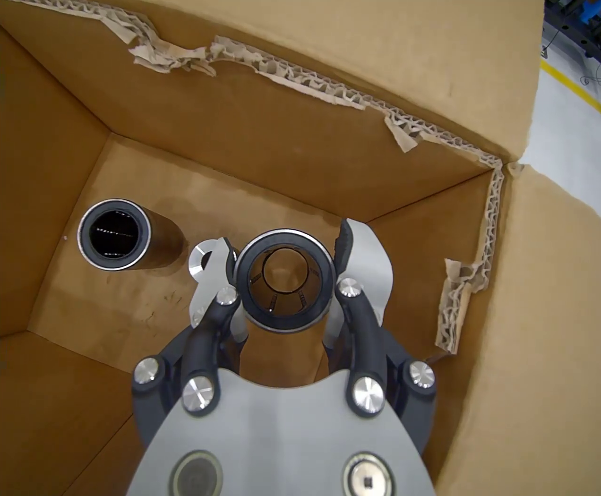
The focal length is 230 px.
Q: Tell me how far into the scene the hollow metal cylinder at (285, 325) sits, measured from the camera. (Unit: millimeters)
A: 108
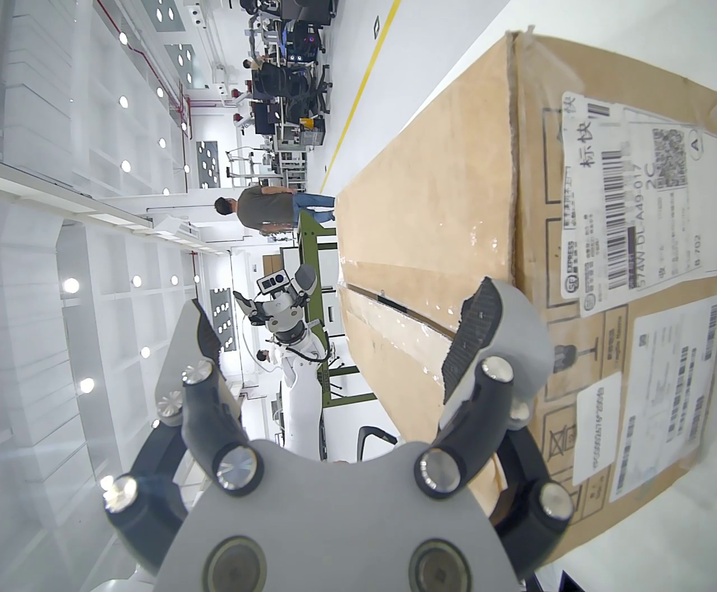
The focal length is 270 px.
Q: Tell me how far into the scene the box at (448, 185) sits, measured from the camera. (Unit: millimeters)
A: 122
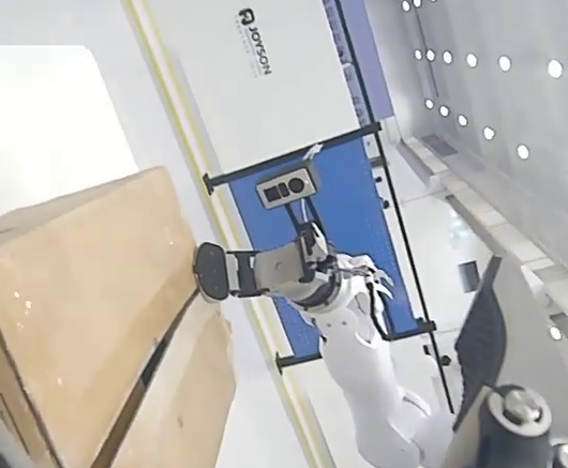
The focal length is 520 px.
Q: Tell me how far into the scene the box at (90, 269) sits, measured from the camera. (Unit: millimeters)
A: 297
